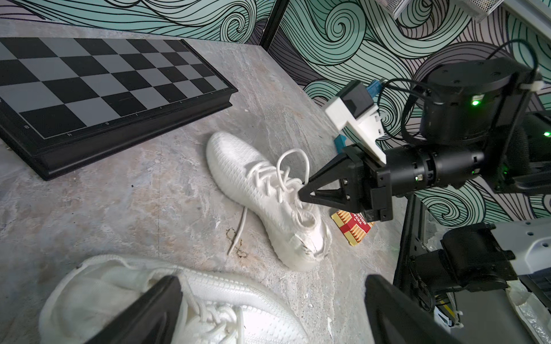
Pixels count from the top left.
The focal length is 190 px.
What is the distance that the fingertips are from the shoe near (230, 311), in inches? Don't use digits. five inches
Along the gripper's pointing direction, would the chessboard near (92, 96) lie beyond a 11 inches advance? no
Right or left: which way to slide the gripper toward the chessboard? left
